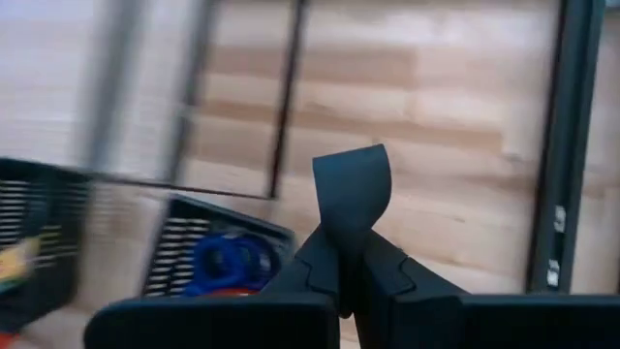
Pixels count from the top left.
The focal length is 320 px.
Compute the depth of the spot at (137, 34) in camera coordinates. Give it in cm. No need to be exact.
Roughly 34 centimetres.
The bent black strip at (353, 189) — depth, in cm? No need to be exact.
It's 8 centimetres away.
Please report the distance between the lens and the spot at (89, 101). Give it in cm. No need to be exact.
35 centimetres or so.
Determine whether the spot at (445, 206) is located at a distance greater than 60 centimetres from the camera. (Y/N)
N
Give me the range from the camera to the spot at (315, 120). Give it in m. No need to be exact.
Maybe 0.28 metres.
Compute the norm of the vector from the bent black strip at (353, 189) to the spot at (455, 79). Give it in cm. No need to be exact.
Around 22 centimetres.
